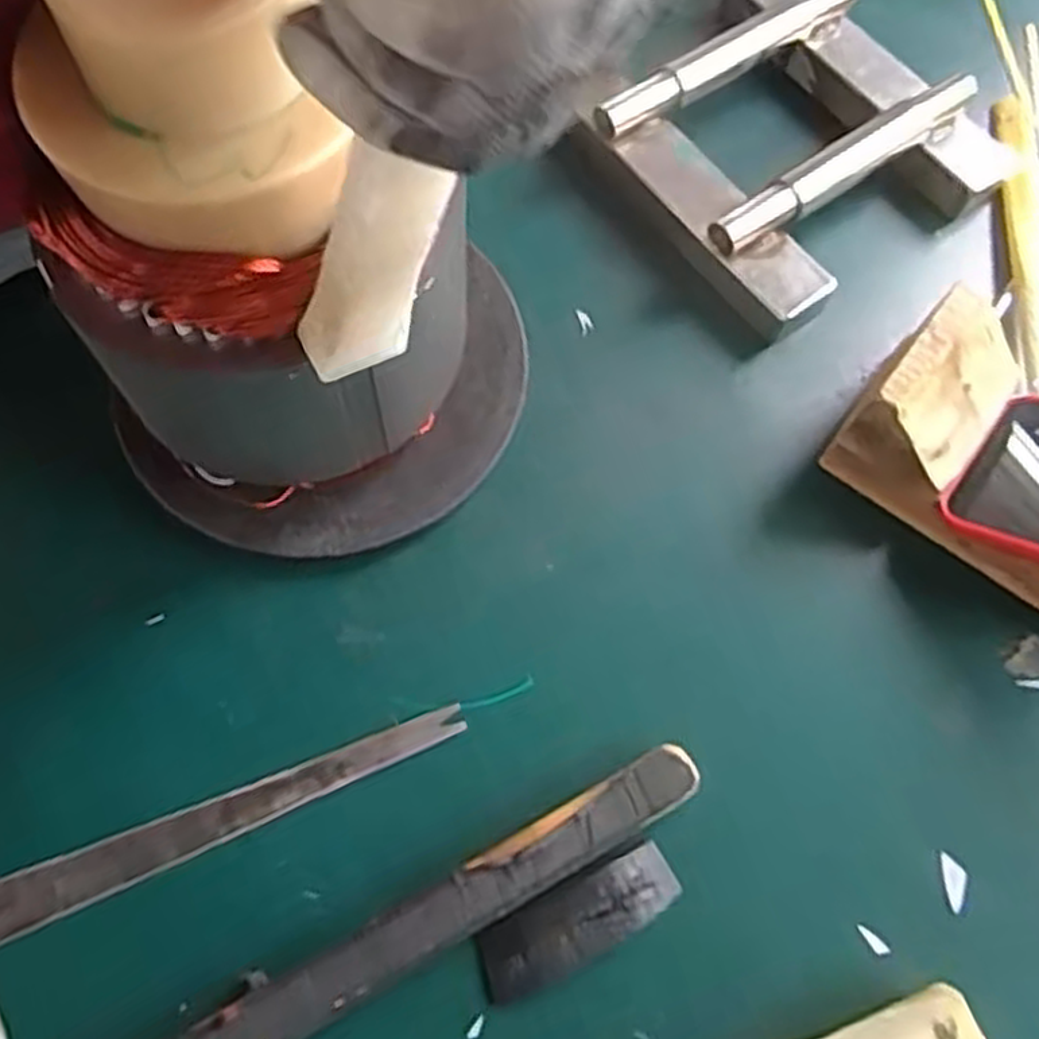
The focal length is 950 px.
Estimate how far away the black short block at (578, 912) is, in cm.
36.5
